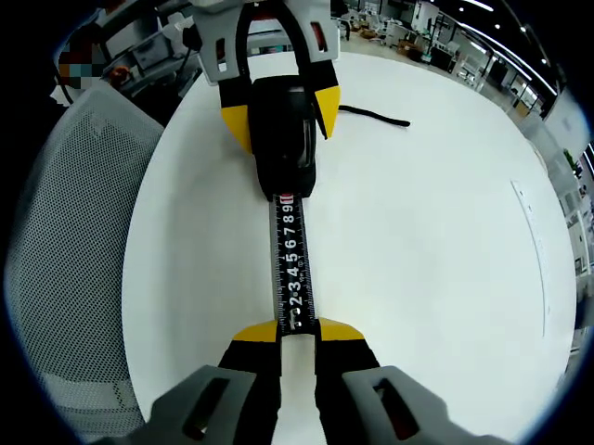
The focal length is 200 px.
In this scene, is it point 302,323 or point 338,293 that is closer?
point 302,323

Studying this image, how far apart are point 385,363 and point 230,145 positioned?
25.2 centimetres

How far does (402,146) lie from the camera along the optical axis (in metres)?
0.192

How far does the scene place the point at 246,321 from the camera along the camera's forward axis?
0.126 m

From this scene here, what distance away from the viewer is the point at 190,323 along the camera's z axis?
0.405 ft

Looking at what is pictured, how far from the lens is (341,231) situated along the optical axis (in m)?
0.151

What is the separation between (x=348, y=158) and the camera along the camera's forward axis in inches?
7.12

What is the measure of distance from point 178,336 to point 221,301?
5.2cm

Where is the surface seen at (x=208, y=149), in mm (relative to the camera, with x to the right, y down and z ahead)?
(-104, -89, 192)

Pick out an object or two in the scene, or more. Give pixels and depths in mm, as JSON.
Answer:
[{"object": "numbered blade", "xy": [290, 264], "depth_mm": 130}, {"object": "case", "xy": [285, 130], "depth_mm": 114}]

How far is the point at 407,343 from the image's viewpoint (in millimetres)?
115

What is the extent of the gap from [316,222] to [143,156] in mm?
260

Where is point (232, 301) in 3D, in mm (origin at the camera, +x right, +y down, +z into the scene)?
(-50, 54, 131)

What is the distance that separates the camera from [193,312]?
0.416 ft

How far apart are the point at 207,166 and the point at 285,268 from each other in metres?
0.137

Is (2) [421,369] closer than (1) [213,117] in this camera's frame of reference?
Yes

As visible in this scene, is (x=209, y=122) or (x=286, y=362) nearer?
(x=286, y=362)

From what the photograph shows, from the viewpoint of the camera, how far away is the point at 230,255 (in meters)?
0.145
